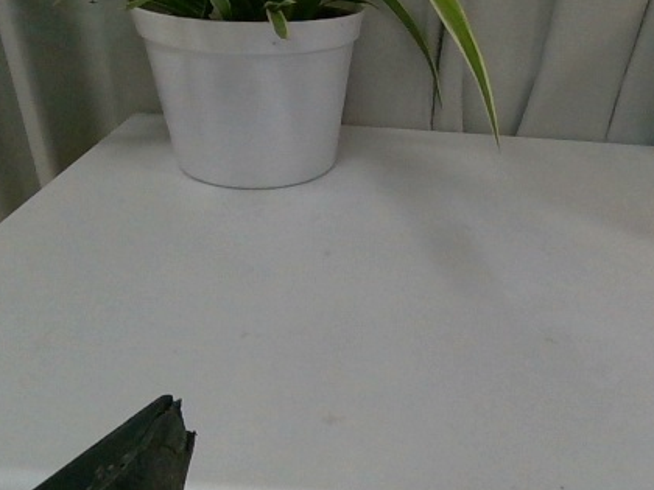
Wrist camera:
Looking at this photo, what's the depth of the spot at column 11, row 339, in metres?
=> about 0.349m
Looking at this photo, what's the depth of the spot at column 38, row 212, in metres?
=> about 0.487m
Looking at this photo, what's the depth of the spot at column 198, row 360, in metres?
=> about 0.334m
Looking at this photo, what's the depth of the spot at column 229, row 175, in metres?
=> about 0.517m
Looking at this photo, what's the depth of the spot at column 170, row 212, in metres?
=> about 0.488m
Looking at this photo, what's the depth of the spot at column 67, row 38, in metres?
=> about 0.637m
